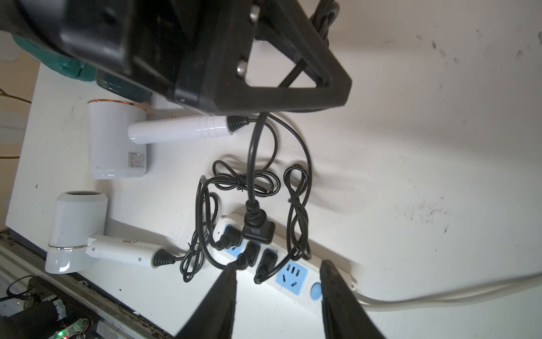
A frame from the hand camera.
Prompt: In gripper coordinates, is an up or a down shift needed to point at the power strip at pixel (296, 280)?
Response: It's down.

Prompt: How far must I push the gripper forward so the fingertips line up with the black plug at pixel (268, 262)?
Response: Approximately 3.9 inches.

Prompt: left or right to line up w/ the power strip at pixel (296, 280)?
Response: Right, that's it.

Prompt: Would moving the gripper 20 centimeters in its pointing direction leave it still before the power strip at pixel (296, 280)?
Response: No.

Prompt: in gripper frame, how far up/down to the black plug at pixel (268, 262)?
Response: It's 4.6 inches down in the gripper's frame.

